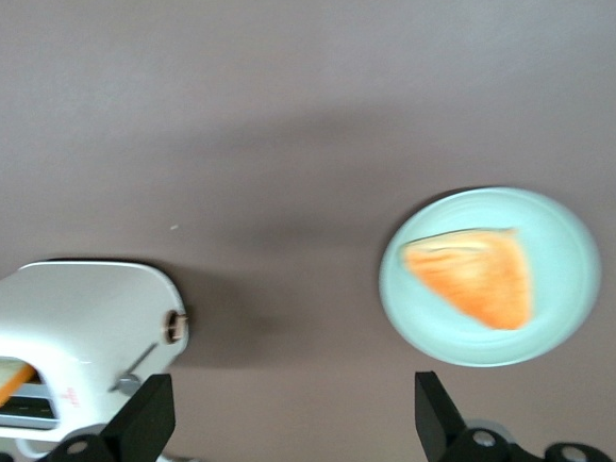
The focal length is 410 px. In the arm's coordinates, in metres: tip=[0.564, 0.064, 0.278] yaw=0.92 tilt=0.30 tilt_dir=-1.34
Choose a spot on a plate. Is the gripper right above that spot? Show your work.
Plate: at (568, 241)
Where the gripper would land: (369, 182)
Offset right in the image ≈ 0.193 m
Offset up in the image ≈ -0.050 m
Image right, in the arm's axes = (cos(yaw), sin(yaw)) = (cos(0.92), sin(0.92)) = (0.606, 0.796)
Image up, in the arm's axes = (-sin(yaw), cos(yaw)) = (-0.796, 0.606)
Move = offset right × image right + offset up × image up = 0.193 × (0.606, 0.796) + (-0.050) × (-0.796, 0.606) = (0.157, 0.123) m
Goal = tip + move = (0.564, 0.064) + (0.157, 0.123) = (0.721, 0.187) m
Length of the move = √(0.157² + 0.123²) = 0.199 m
Lined up (within 0.02 m)? 0.199 ≥ 0.02, so no
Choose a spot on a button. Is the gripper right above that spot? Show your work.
Button: at (128, 380)
Where the gripper would land: (369, 182)
Offset right in the image ≈ -0.206 m
Offset up in the image ≈ -0.155 m
Image right, in the arm's axes = (cos(yaw), sin(yaw)) = (cos(0.92), sin(0.92)) = (0.606, 0.796)
Image up, in the arm's axes = (-sin(yaw), cos(yaw)) = (-0.796, 0.606)
Move = offset right × image right + offset up × image up = -0.206 × (0.606, 0.796) + (-0.155) × (-0.796, 0.606) = (-0.001, -0.258) m
Goal = tip + move = (0.564, 0.064) + (-0.001, -0.258) = (0.563, -0.194) m
Length of the move = √((-0.001)² + (-0.258)²) = 0.258 m
Lined up (within 0.02 m)? 0.258 ≥ 0.02, so no
